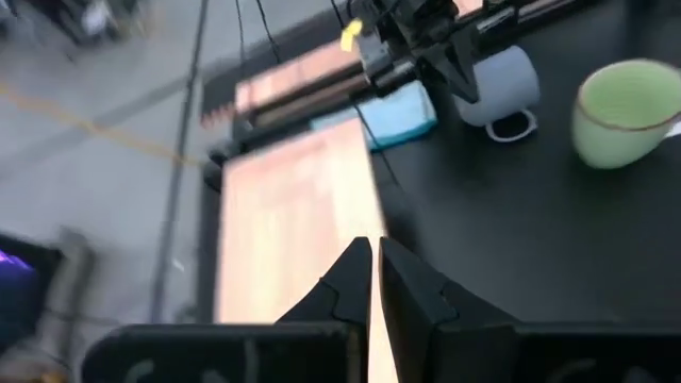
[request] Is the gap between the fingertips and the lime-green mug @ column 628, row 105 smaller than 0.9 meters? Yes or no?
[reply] yes
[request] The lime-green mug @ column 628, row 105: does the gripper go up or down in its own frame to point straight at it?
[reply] up
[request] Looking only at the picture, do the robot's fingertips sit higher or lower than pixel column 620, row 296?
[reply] higher
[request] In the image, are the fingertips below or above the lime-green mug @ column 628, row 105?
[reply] below
